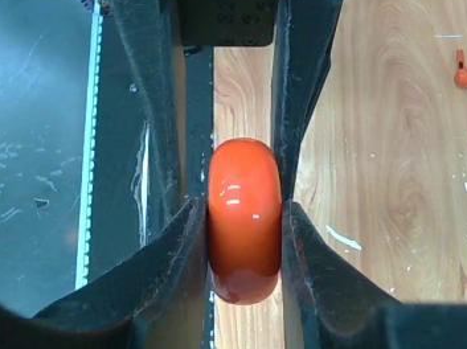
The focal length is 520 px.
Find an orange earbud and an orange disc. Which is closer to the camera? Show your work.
Orange earbud: at (465, 78), depth ≈ 42.3 cm
Orange disc: at (244, 184), depth ≈ 13.6 cm
Compare the depths: 13.6 < 42.3
Closer: orange disc
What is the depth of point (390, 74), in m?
0.445
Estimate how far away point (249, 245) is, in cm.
13.4
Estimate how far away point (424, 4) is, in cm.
45.4
